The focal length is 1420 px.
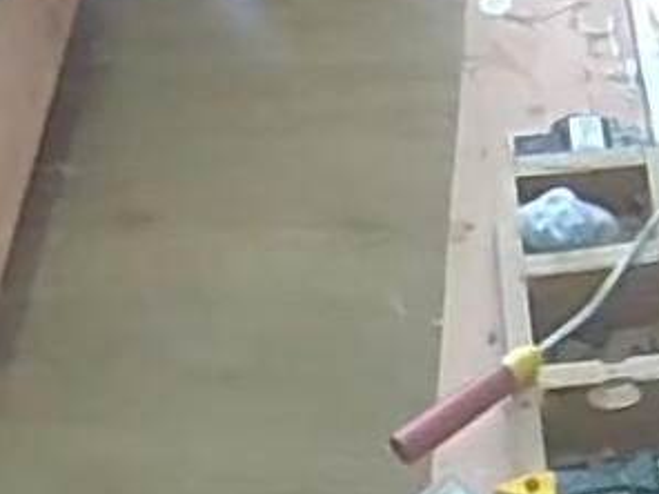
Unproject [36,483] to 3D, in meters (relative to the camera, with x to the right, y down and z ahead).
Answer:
(-0.351, 0.287, 1.770)

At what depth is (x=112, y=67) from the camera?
6.675ft

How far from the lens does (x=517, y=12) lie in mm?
1304

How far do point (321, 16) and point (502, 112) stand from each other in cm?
85.1

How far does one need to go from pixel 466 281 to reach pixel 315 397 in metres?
0.694

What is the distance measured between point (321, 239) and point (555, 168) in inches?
32.86

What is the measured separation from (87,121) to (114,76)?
7.5 centimetres

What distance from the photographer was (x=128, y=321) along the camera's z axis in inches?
74.10

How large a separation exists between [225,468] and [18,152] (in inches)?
17.79

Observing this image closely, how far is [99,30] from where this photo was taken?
2061mm

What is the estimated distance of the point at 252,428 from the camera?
178.8 centimetres

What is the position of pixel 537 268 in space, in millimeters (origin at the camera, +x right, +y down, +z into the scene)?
(153, 16, 1033)

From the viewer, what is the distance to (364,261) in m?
1.878

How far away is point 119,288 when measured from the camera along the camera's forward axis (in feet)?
6.243

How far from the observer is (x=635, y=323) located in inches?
41.98

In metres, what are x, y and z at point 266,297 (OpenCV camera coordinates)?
(-0.081, 0.066, 1.880)

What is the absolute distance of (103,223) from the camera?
1944 millimetres

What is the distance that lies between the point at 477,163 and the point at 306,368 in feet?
2.226
